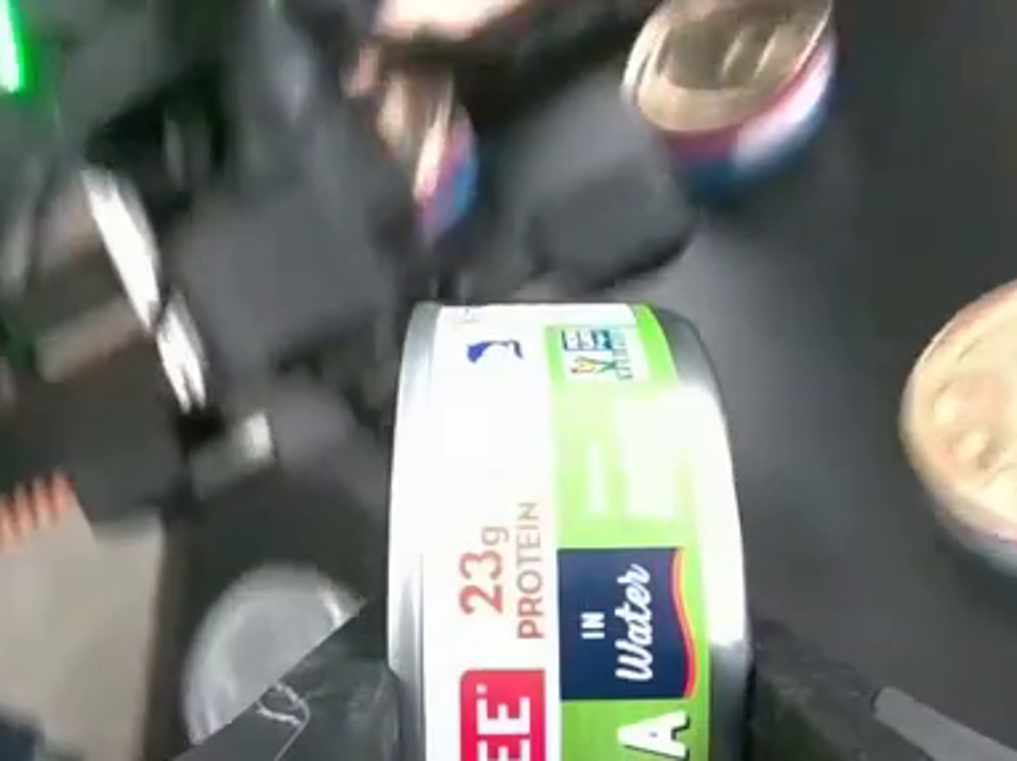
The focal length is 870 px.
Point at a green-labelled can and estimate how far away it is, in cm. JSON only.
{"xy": [552, 695], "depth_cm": 7.8}
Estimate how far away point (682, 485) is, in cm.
8.3
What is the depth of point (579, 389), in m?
0.089
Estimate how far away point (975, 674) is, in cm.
26.8
